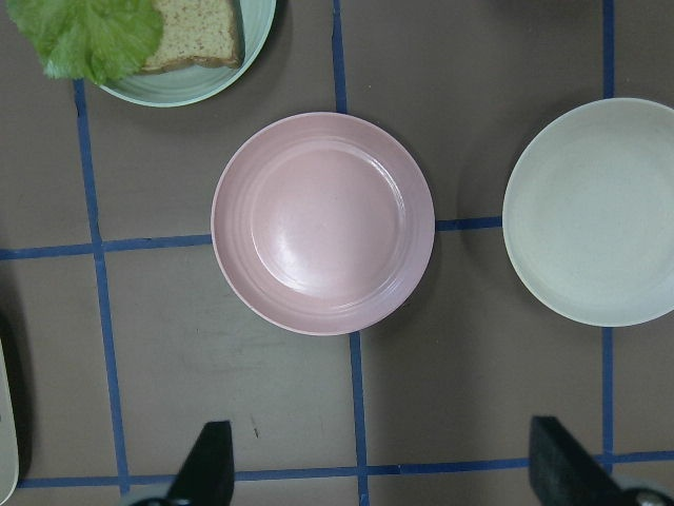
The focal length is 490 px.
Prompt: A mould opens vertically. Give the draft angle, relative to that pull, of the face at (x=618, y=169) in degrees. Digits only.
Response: 88

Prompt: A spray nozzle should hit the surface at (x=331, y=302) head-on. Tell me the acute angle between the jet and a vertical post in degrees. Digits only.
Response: 20

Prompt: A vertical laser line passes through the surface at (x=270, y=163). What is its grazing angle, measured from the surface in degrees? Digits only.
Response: 62

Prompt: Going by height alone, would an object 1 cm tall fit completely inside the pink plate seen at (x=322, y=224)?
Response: yes

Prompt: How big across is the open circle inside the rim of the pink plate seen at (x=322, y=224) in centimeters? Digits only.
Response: 19

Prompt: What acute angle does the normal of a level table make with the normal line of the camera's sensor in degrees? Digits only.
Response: 6

